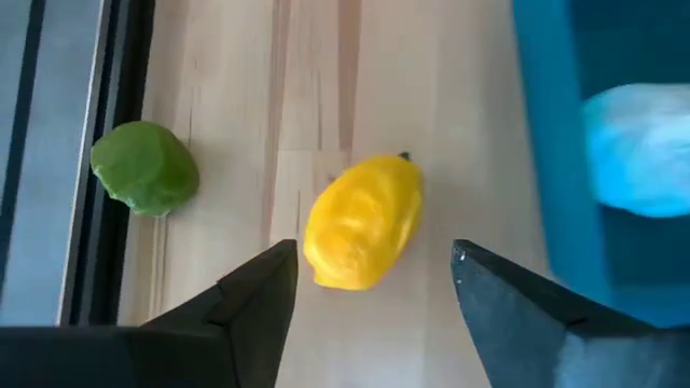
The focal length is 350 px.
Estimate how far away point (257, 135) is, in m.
0.204
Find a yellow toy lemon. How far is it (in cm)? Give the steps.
Location: (364, 216)
Edges: (320, 284), (405, 156)
Span in the image = √((405 − 320)² + (284 − 156)²) = 154 px
Real span ≈ 7.0 cm
Depth = focal length × real span / span in the image = 350 × 7.0 / 154 = 15.9 cm
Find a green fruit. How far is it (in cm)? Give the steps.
Location: (142, 162)
Edges: (118, 128), (173, 209)
Span in the image = √((173 − 118)² + (209 − 128)²) = 98 px
Real span ≈ 5.0 cm
Depth = focal length × real span / span in the image = 350 × 5.0 / 98 = 17.9 cm
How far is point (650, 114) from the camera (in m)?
0.127
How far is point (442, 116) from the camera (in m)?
0.184
